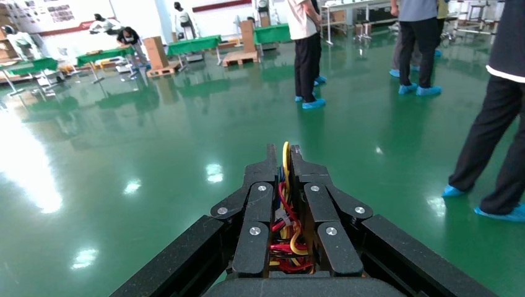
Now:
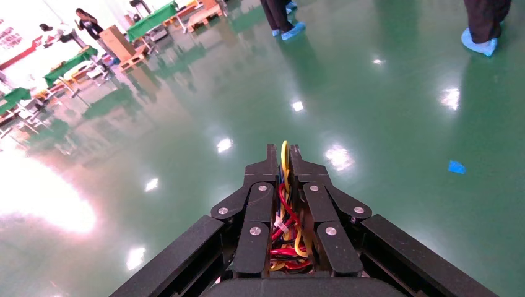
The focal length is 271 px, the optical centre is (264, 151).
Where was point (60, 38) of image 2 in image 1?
[107, 31]
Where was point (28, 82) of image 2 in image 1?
[59, 55]
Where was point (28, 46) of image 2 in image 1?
[75, 25]
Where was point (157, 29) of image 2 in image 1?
[195, 52]
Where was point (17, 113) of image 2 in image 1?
[36, 78]
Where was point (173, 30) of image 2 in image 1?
[208, 56]
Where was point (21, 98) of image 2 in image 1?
[48, 67]
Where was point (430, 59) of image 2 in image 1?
[421, 176]
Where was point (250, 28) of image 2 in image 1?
[277, 81]
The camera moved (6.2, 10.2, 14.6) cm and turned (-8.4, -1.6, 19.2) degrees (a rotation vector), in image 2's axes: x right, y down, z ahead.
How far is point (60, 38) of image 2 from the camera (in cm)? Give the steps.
Same point in image 1: (107, 31)
Lens distortion: small
Without the rotation = (107, 31) rotated by (8.4, 1.6, -19.2) degrees = (69, 45)
Shift in x = 69 − 60 = 9 px, too small to triangulate
Depth by eye ≈ 578.0 cm
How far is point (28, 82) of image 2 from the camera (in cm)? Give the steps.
Same point in image 1: (59, 55)
Lens distortion: small
Without the rotation = (59, 55) rotated by (8.4, 1.6, -19.2) degrees = (35, 87)
Shift in x = 35 − 28 = 7 px, too small to triangulate
Depth by eye ≈ 673.2 cm
